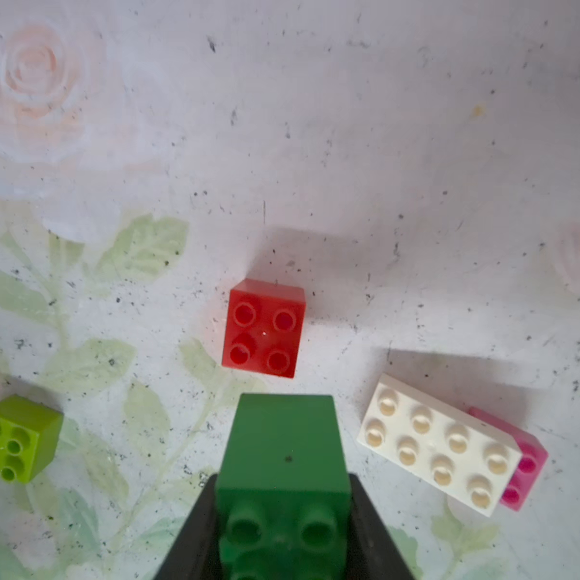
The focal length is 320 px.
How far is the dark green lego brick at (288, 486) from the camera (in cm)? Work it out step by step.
True size ≈ 3.3 cm
Edge pixels: (216, 486), (350, 486)
Size in pixels = 350 − 216 = 134 px
Depth = focal length × true size ÷ size in pixels = 320 × 3.3 ÷ 134 = 7.9 cm
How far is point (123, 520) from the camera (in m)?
0.203
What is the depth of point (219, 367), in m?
0.182
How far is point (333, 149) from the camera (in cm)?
15.9
